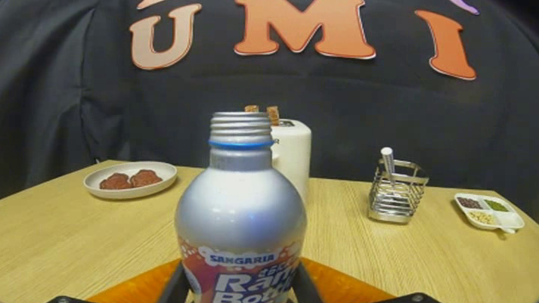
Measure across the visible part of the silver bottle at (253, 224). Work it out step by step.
Actual span ≈ 6.2 cm
Edges: (175, 224), (305, 224)
Span in pixels = 305 - 175 = 130 px
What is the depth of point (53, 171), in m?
0.790
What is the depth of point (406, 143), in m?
0.553
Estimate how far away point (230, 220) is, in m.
0.099
